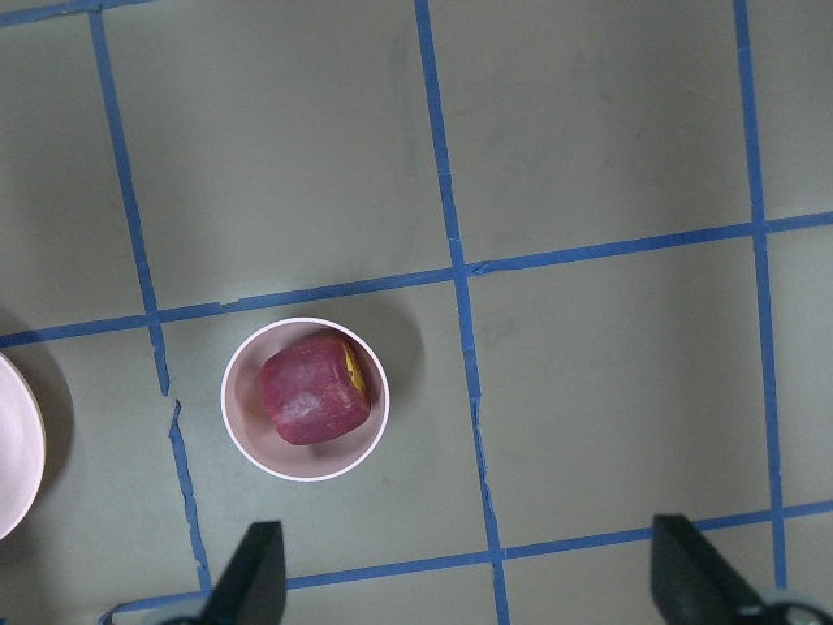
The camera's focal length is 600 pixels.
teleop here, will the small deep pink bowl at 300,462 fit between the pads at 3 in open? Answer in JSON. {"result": false}
